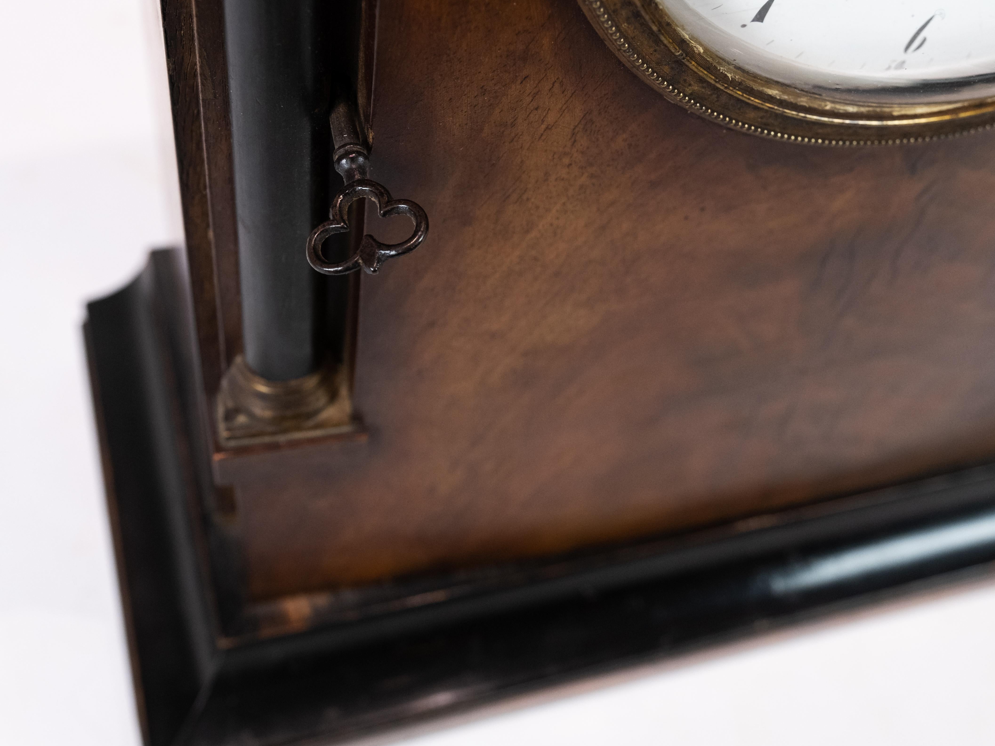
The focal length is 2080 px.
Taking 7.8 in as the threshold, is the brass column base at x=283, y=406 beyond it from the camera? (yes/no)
Yes.
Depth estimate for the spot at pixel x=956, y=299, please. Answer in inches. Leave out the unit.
17.1
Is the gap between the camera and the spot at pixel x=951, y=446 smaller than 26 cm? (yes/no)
No.
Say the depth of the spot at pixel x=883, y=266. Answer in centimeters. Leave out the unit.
41.2
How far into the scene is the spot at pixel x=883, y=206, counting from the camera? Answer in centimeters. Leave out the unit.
39.1
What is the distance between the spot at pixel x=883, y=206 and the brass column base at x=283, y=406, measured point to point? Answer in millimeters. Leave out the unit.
121
